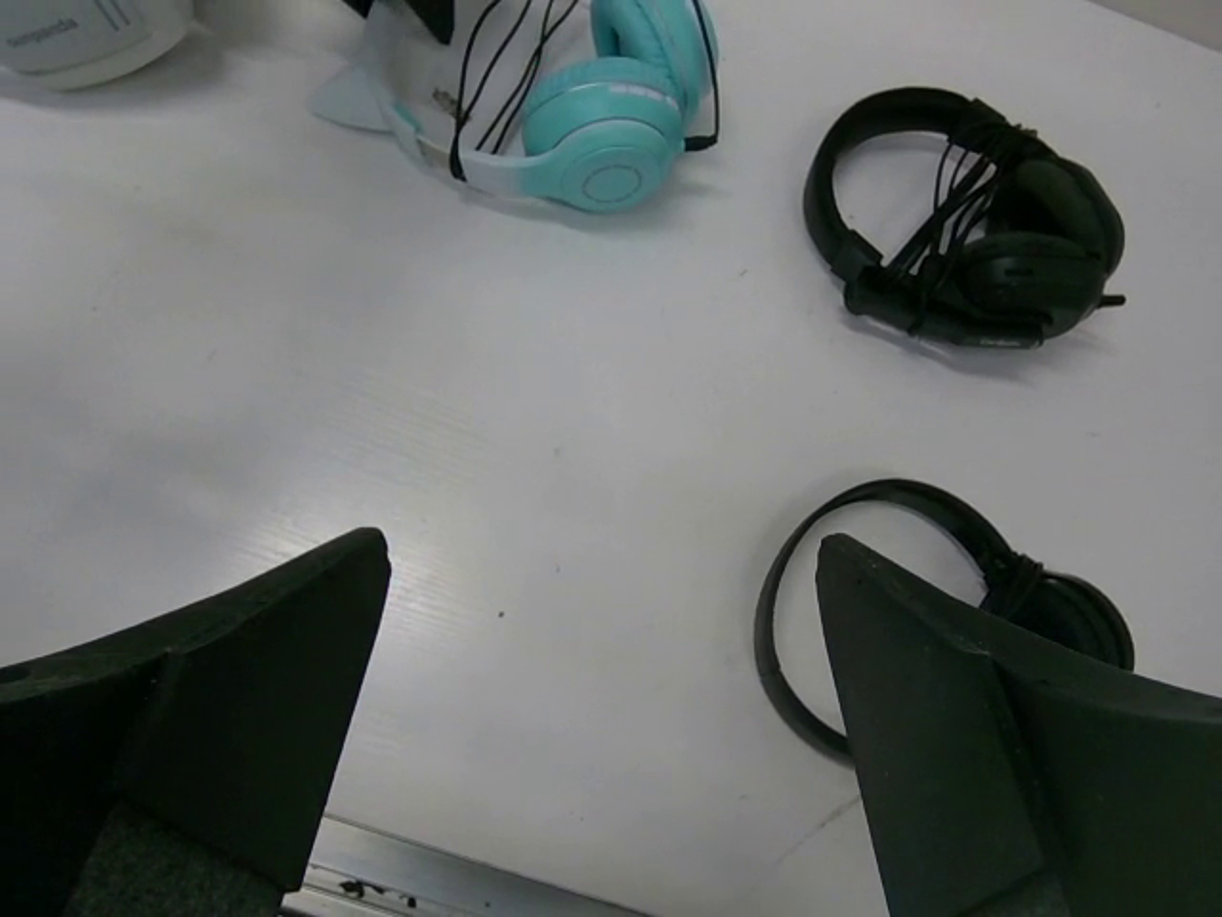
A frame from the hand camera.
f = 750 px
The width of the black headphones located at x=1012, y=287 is 177 mm.
